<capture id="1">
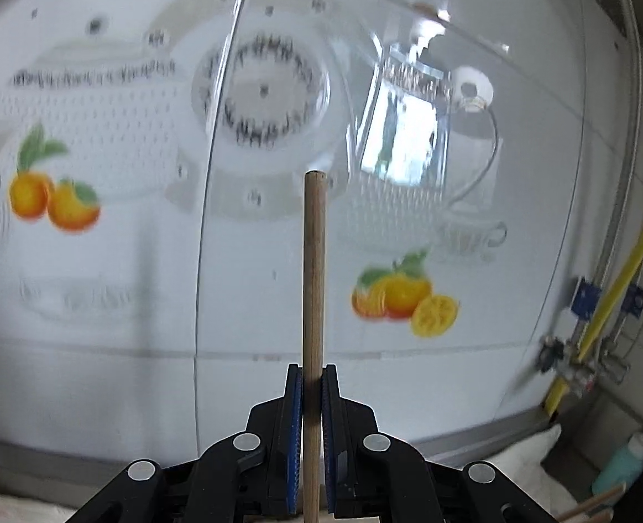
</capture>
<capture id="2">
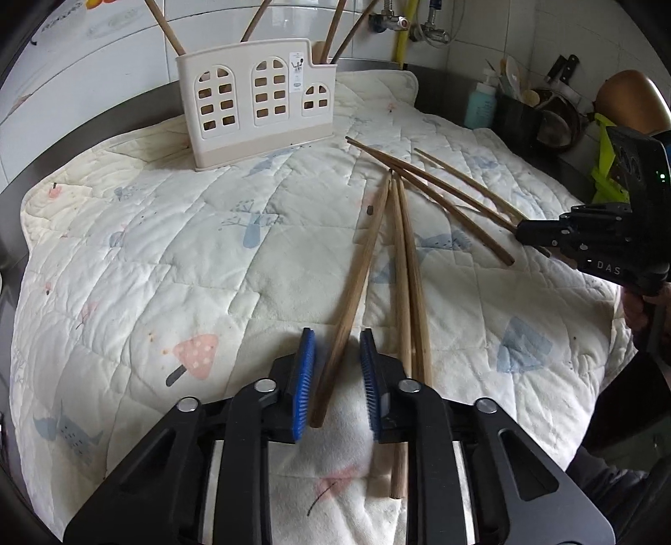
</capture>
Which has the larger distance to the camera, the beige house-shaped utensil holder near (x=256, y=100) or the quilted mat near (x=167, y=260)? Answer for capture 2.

beige house-shaped utensil holder

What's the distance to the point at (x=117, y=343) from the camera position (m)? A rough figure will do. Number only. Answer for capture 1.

0.18

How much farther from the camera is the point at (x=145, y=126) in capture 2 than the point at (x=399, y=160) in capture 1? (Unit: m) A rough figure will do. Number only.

0.03

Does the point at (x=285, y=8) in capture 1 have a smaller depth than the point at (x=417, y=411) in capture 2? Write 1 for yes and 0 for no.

0

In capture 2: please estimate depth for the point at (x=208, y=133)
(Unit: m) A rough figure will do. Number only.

0.23

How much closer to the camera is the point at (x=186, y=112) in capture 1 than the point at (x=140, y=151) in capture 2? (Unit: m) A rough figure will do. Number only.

0.09

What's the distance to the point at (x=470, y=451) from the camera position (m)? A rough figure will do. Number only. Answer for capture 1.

0.31

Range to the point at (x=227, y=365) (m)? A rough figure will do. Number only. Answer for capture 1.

0.21

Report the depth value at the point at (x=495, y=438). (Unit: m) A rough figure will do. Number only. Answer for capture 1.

0.33

